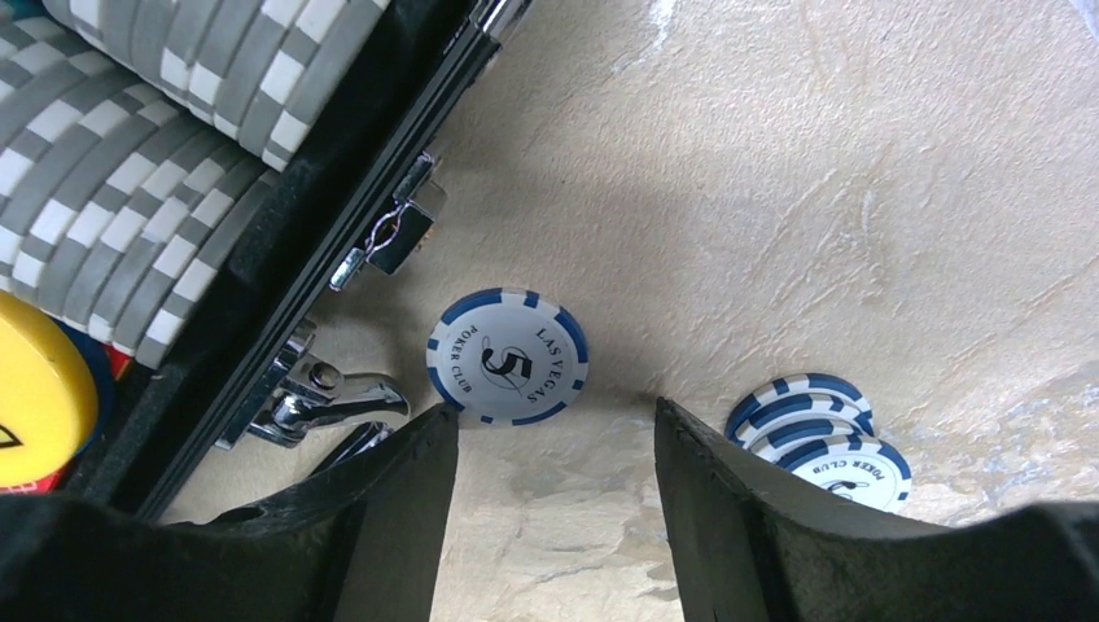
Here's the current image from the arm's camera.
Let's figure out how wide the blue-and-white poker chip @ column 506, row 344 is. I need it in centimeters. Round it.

4 cm.

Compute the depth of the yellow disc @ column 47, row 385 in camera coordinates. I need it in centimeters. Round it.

10 cm.

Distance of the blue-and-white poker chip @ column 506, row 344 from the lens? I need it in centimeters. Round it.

14 cm.

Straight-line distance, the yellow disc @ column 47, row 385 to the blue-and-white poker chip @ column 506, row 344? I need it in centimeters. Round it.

9 cm.

